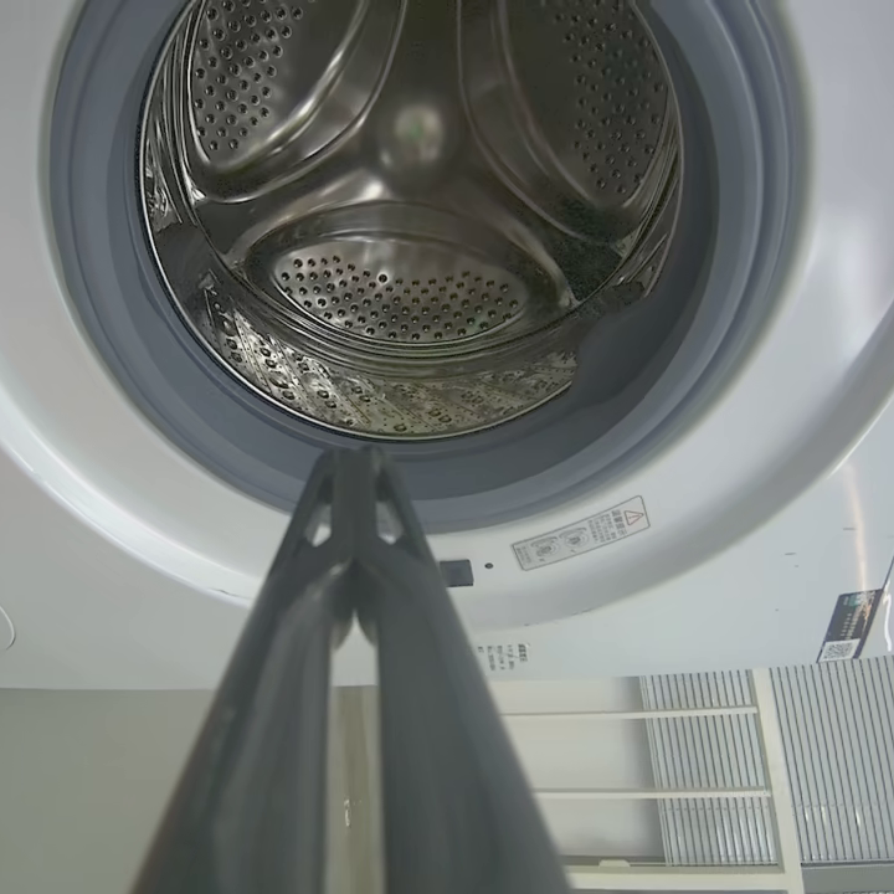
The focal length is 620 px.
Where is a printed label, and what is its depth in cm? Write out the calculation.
Position in the image: (617, 523)
Edge pixels: (518, 560), (646, 511)
Span in the image = √((646 − 518)² + (560 − 511)²) = 137 px
Physical span ≈ 8.3 cm
Distance from the camera = focal length × physical span ÷ span in the image = 620 × 8.3 ÷ 137 = 37.6 cm
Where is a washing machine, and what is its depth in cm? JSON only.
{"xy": [683, 258], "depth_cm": 29.1}
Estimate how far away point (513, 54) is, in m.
0.552
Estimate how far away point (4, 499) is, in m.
0.394
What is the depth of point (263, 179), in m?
0.658
